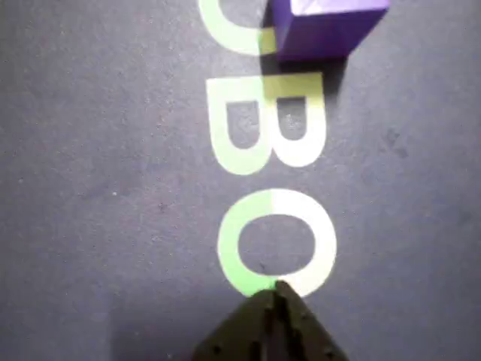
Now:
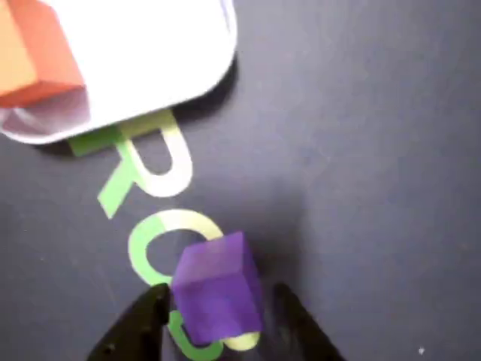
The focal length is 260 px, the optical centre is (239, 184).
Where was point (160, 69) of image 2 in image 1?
out of view
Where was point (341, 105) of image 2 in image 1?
out of view
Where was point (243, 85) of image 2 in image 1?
out of view
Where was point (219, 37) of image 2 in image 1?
out of view
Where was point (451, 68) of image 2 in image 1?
out of view
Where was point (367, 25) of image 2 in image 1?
out of view
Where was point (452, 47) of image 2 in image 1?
out of view
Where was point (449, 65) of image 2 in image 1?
out of view
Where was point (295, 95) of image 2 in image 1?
out of view
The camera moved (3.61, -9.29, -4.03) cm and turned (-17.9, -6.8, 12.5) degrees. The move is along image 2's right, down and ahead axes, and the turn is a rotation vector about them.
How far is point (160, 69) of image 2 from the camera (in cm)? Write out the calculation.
Match in image 1: out of view, so can't triangulate
Depth ≈ 9.7 cm
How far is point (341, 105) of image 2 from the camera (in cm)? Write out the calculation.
Match in image 1: out of view, so can't triangulate
Depth ≈ 10.0 cm
